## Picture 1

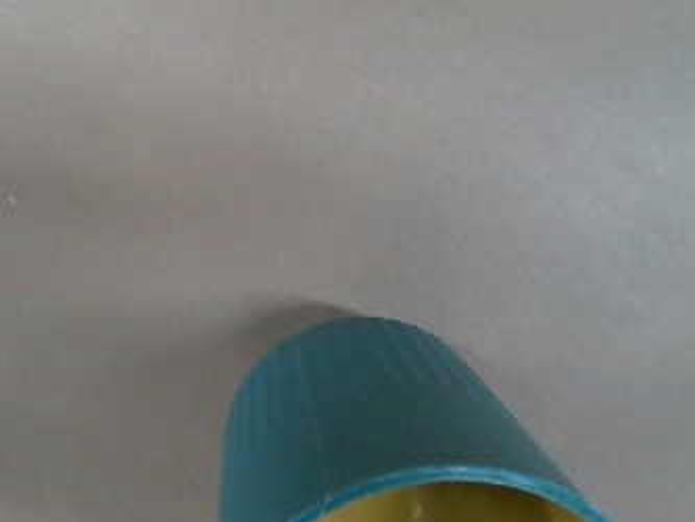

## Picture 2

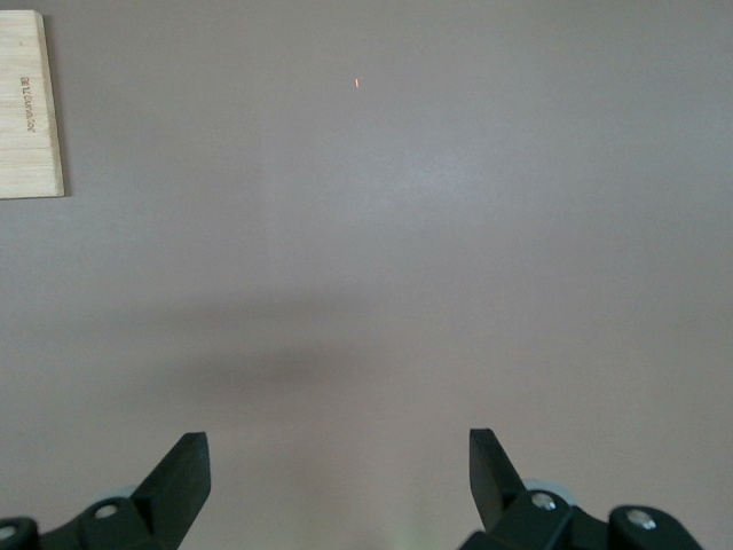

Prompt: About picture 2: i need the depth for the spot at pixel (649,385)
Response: Maybe 68.2 cm.

